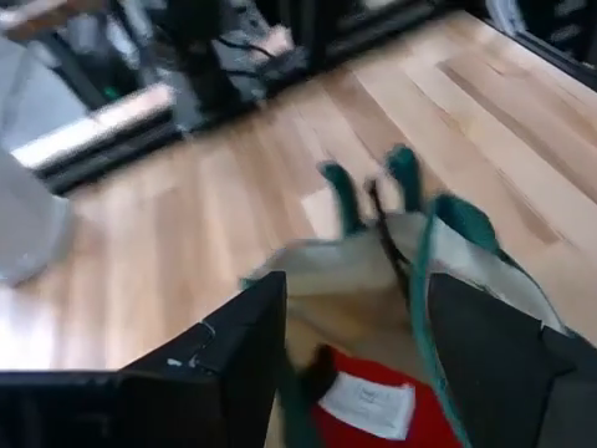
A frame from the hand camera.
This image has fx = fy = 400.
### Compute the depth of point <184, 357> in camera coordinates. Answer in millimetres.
64 millimeters

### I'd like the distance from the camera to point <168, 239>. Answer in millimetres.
456 millimeters

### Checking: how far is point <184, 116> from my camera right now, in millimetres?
557 millimeters

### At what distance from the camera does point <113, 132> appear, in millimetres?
610 millimeters

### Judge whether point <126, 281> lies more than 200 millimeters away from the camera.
Yes

